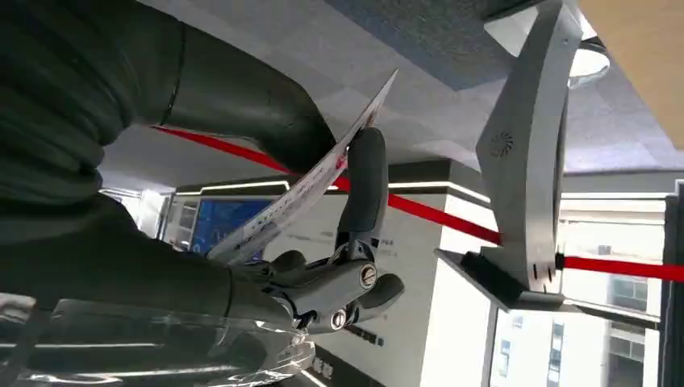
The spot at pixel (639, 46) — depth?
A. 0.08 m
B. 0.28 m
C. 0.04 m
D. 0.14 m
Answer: B
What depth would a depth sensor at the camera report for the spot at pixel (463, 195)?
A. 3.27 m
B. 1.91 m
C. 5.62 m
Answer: A
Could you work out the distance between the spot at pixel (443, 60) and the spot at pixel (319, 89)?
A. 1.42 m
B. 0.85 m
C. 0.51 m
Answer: B
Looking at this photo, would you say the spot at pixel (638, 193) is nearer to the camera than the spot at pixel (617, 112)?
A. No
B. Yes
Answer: A
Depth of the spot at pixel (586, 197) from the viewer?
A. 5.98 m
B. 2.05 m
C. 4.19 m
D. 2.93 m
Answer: D
